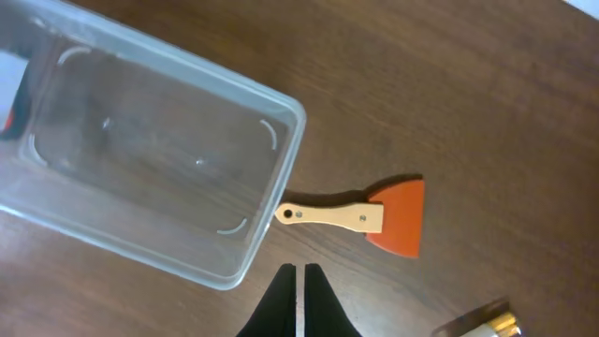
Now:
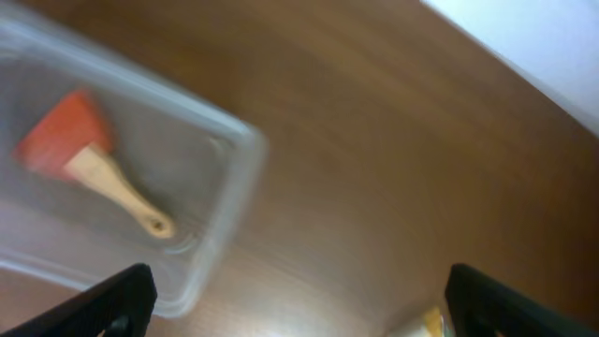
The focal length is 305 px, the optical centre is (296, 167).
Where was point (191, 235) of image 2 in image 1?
[242, 217]
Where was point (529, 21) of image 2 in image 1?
out of view
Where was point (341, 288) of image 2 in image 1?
[394, 278]
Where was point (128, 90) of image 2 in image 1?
[185, 77]
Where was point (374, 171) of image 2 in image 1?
[432, 156]
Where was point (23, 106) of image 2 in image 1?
[97, 95]
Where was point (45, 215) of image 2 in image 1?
[115, 195]
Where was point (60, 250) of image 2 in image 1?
[128, 227]
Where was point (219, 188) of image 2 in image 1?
[270, 172]
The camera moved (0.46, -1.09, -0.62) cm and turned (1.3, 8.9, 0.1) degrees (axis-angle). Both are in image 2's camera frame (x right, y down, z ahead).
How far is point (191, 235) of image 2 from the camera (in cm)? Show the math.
Same point in image 1: (242, 217)
Lens distortion: small
Without the rotation = (242, 217) rotated by (-1.3, -8.9, -0.1) degrees = (191, 226)
Parallax in y = 226 - 235 = -9 px, too small to triangulate
Depth by eye ≈ 36.6 cm
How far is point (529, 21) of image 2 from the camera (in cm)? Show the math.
Same point in image 1: out of view, so can't triangulate
Depth by eye ≈ 39.0 cm
